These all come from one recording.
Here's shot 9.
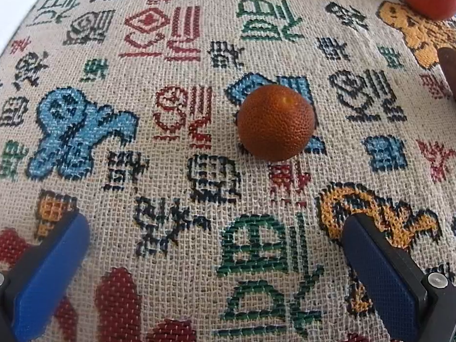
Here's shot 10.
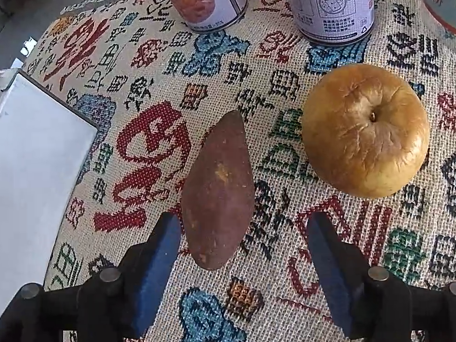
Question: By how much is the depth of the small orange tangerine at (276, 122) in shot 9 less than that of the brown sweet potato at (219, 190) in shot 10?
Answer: 4.3 cm.

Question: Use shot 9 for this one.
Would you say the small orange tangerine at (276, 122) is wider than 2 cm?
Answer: Yes.

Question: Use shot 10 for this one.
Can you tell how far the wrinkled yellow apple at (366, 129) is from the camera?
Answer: 10.8 cm.

